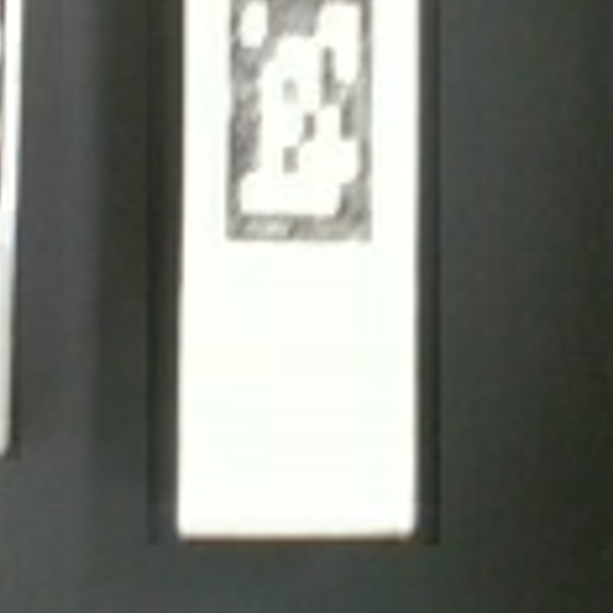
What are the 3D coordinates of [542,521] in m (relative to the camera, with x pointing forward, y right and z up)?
(0.137, 0.039, -0.020)

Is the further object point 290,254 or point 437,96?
point 437,96

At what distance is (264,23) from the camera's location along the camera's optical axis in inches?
4.19

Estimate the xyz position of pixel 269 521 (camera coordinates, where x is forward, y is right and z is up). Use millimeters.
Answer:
(106, -5, -16)

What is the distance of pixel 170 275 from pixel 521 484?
61mm

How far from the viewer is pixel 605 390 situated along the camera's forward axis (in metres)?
0.139

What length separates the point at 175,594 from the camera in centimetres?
13.2

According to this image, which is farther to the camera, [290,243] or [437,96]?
[437,96]

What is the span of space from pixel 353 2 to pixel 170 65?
0.040m

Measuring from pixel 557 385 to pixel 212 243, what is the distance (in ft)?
0.210

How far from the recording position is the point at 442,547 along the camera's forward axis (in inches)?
5.34

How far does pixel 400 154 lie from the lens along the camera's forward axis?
4.25 inches

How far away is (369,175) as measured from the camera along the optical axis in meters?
0.107

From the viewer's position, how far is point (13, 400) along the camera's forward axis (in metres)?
0.131

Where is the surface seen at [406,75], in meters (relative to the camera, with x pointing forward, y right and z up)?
(0.108, 0.013, 0.017)

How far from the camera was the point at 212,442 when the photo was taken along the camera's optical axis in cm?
10.6

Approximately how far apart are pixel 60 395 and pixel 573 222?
86 millimetres

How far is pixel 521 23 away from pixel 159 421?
0.232 ft

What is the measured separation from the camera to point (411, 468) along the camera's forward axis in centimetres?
10.8
